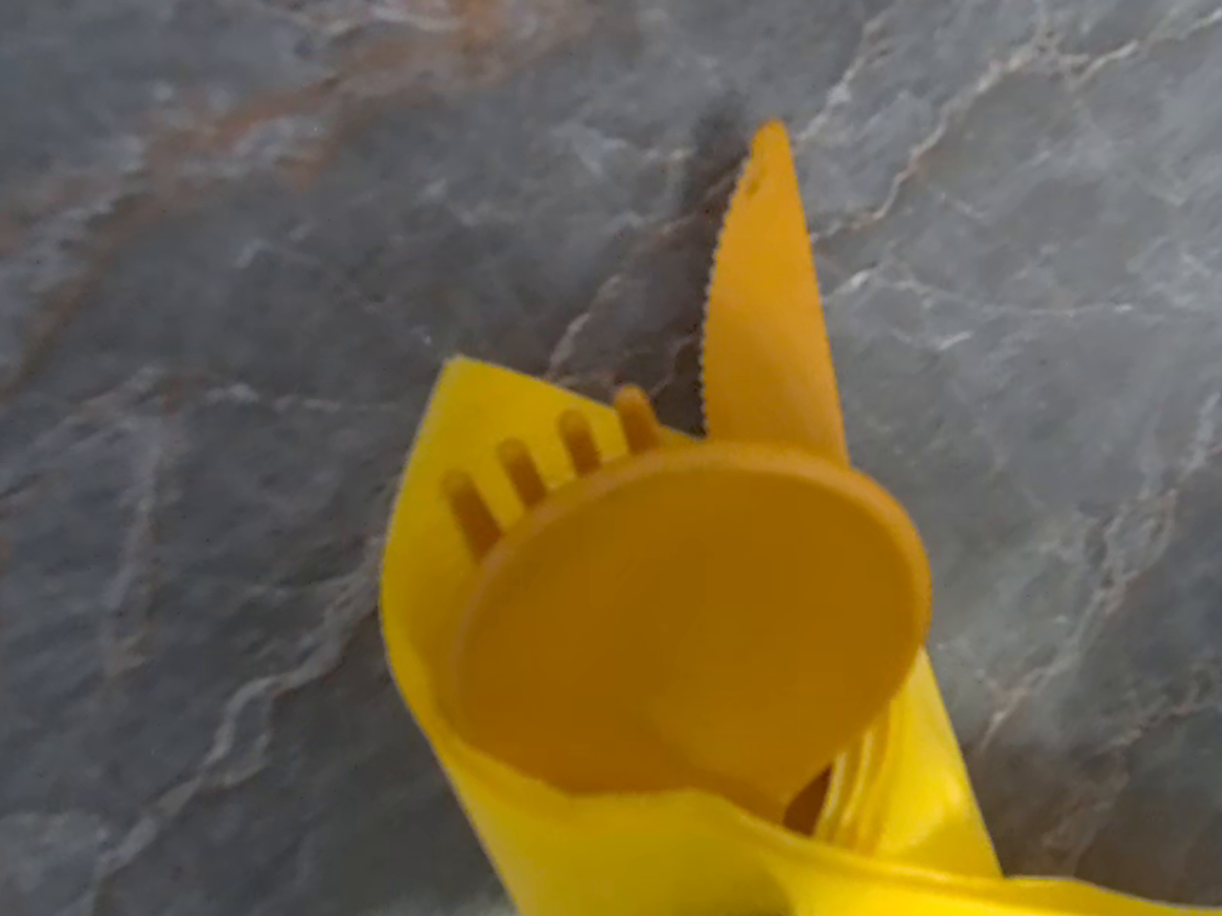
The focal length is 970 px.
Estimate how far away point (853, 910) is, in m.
0.097
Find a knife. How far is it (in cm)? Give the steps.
Location: (768, 296)
Edges: (707, 310), (818, 292)
Apparent size = √((818 - 707)² + (310 - 292)²) = 112 px
True size ≈ 1.1 cm
Distance from the camera = focal length × true size / apparent size = 970 × 1.1 / 112 = 9.5 cm
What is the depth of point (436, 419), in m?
0.088
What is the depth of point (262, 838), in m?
0.095
